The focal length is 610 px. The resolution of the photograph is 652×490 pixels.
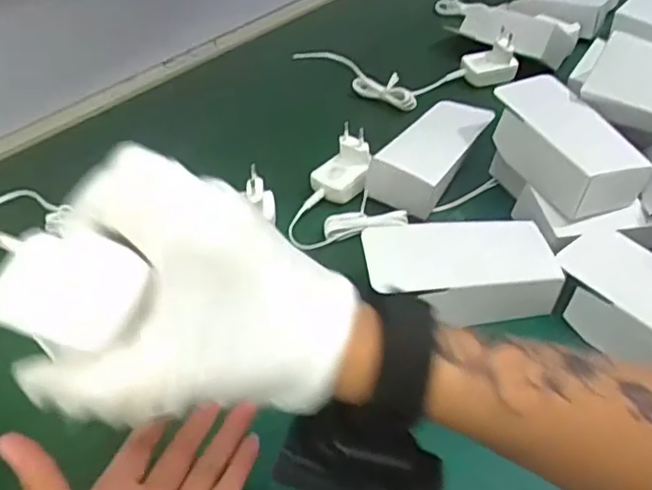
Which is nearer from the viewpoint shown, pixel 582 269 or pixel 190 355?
pixel 190 355

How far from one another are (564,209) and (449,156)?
4.75 inches

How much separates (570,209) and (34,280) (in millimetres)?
406

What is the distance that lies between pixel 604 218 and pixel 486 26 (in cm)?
36.3

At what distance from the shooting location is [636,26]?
570mm

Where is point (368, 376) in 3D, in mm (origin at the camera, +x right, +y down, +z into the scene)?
(17, 51, 238)

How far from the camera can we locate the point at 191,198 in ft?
0.762

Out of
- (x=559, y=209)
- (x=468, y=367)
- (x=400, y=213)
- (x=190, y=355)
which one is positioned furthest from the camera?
(x=400, y=213)

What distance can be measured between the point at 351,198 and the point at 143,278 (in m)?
0.369

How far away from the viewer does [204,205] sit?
0.234m

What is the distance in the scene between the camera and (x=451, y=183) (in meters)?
0.612

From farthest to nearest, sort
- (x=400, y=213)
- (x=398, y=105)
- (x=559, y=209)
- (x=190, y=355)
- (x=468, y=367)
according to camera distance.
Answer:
(x=398, y=105)
(x=400, y=213)
(x=559, y=209)
(x=468, y=367)
(x=190, y=355)

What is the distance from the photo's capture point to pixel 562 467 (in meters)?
0.261

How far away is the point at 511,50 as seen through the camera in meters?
0.718

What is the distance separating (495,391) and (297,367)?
0.080m

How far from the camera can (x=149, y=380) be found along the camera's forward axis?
21.3cm

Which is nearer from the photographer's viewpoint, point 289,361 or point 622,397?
point 289,361

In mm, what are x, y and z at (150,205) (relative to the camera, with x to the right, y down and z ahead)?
(-64, -14, 223)

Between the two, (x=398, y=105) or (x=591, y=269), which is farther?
(x=398, y=105)

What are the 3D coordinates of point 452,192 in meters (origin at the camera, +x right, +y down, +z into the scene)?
(0.126, -0.053, 0.609)

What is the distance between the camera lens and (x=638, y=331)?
421 millimetres

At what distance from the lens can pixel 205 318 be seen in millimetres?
213

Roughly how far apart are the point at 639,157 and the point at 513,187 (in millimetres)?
111
